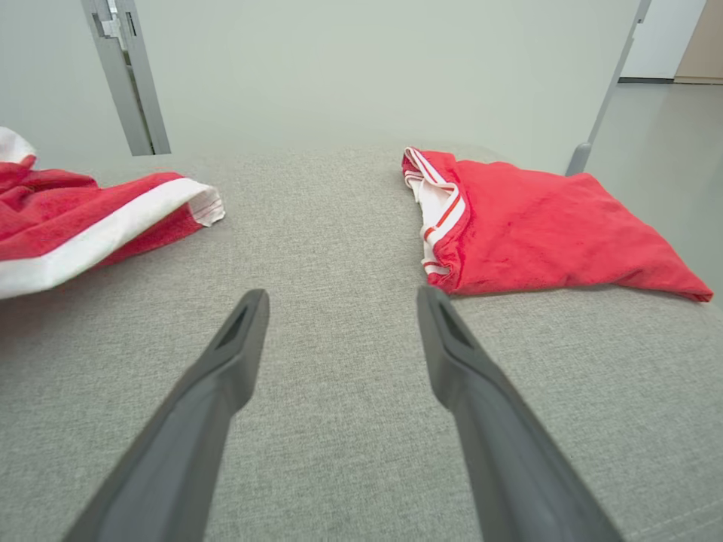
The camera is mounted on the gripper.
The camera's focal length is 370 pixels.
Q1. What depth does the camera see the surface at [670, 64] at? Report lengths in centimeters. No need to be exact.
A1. 283

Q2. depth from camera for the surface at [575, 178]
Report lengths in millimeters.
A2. 371

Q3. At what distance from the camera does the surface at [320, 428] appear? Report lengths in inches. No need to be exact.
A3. 7

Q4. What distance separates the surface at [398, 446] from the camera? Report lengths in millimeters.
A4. 181

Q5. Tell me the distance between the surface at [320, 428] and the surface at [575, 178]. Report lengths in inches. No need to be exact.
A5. 13

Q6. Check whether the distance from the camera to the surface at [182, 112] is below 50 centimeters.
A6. no

